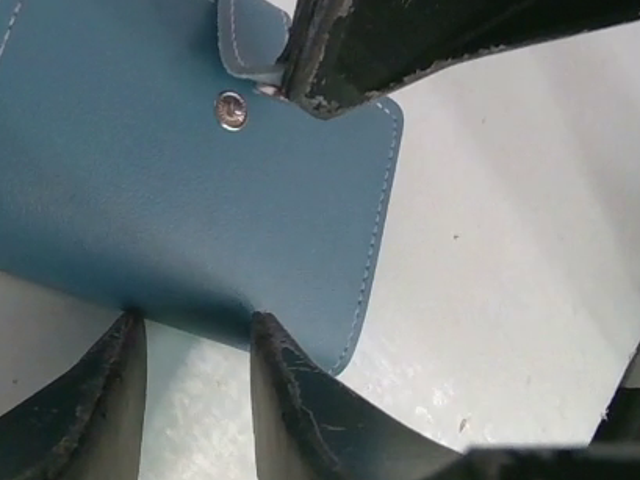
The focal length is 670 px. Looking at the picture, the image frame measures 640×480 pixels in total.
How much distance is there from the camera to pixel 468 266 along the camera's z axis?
0.224 m

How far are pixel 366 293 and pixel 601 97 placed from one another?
0.163m

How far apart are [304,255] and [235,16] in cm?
5.6

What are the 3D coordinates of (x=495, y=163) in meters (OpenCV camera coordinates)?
(0.057, -0.026, 0.238)

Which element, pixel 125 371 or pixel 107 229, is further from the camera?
pixel 107 229

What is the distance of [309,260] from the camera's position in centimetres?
16.0

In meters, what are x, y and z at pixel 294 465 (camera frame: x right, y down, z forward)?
(-0.003, 0.025, 0.074)

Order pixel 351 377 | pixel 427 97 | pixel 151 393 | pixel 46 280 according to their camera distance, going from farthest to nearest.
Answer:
pixel 427 97 → pixel 351 377 → pixel 151 393 → pixel 46 280

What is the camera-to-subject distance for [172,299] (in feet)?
0.460

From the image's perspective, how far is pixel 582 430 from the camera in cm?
25.7

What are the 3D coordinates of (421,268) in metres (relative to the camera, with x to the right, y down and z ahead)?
(0.029, 0.009, 0.211)

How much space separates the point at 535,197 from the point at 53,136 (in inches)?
7.02

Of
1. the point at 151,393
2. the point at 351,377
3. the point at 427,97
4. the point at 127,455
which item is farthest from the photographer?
the point at 427,97

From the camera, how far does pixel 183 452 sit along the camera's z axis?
6.07 inches

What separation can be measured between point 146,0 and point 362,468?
10.8 cm

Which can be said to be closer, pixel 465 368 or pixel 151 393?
pixel 151 393

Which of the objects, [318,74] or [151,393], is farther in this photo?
[151,393]

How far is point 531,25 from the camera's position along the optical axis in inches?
4.57

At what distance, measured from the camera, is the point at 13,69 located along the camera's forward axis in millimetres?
119

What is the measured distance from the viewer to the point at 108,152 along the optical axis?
13.0cm

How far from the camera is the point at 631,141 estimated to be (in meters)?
0.294

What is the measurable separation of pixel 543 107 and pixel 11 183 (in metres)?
0.198
